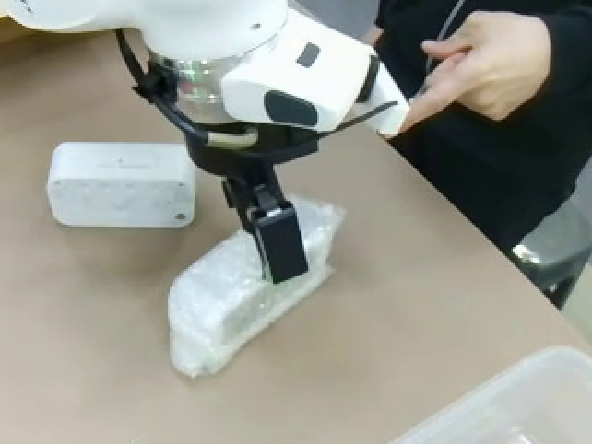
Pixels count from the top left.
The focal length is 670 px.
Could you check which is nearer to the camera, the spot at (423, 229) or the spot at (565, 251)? The spot at (423, 229), I think.
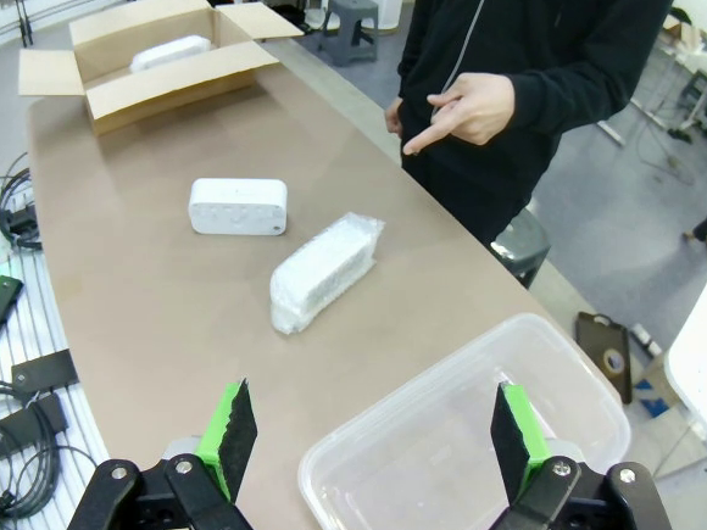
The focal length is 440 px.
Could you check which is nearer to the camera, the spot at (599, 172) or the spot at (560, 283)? The spot at (560, 283), I think.
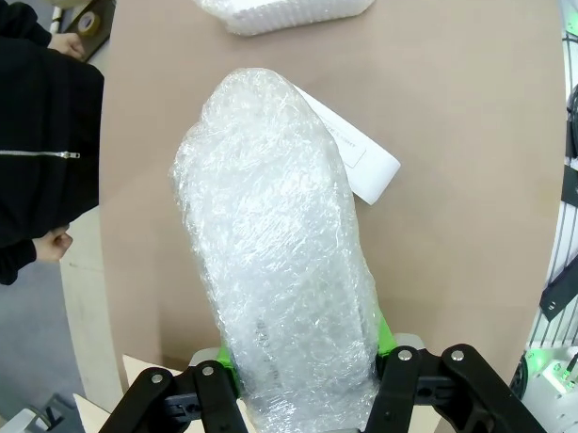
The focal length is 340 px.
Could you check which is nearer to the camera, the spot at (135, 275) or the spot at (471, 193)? The spot at (471, 193), I think.
